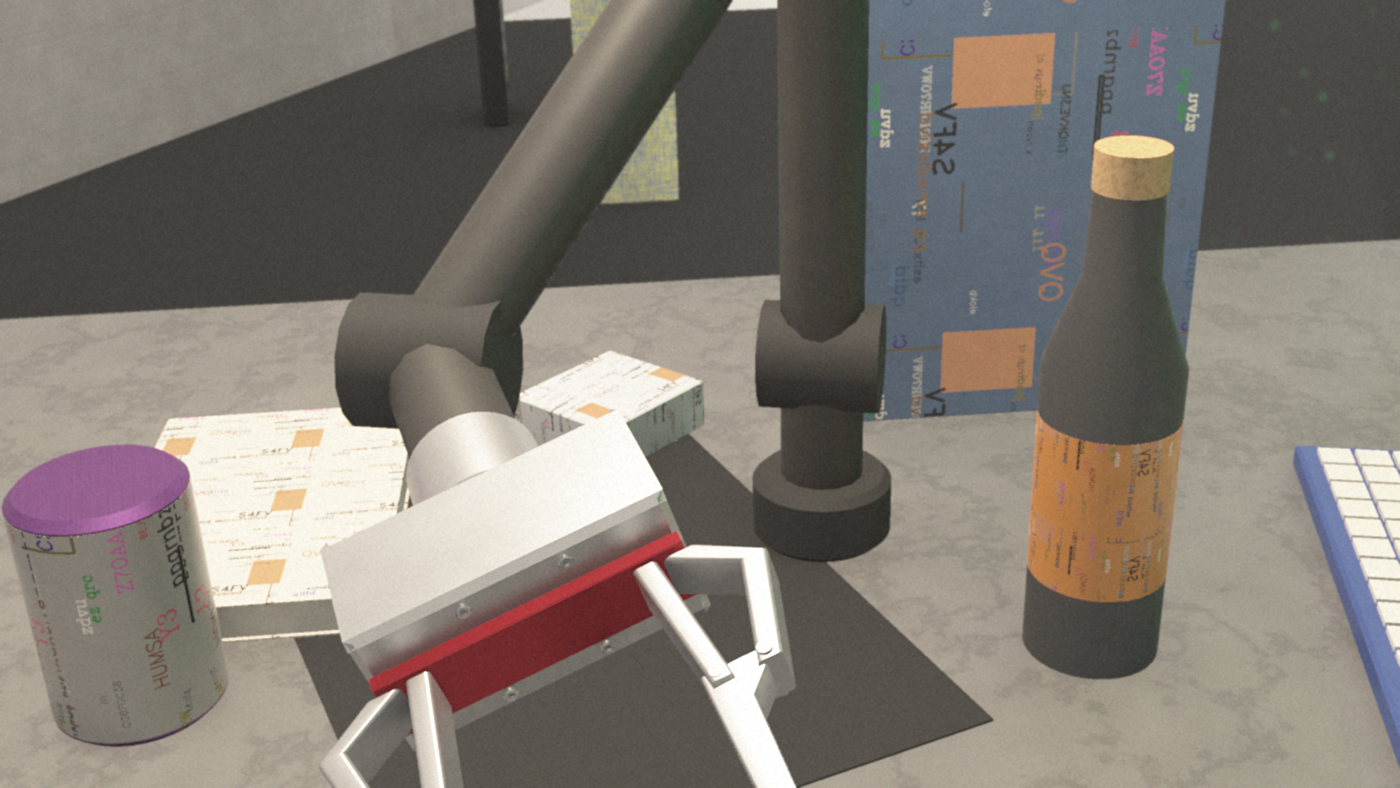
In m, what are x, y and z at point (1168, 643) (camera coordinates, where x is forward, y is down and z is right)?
(0.709, 0.113, 0.212)

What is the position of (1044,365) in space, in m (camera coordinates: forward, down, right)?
(0.652, -0.012, 0.143)

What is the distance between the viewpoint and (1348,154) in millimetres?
3515

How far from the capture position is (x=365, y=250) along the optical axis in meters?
3.137

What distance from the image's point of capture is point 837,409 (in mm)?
755

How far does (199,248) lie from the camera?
317.8 centimetres

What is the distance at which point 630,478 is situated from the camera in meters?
0.486

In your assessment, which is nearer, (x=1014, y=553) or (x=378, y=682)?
(x=378, y=682)

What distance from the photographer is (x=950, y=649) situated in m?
0.710

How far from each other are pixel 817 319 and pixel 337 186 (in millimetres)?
2957

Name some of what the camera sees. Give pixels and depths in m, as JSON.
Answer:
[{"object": "can", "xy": [117, 593], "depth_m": 0.630}]

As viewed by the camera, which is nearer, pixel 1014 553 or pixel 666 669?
pixel 666 669

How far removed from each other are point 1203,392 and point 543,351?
1.362ft

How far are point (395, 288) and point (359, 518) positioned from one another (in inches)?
86.67

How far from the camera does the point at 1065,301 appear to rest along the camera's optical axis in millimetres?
898

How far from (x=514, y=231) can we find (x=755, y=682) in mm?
234

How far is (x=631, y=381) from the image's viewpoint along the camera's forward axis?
91.0 centimetres

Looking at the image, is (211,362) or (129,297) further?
(129,297)
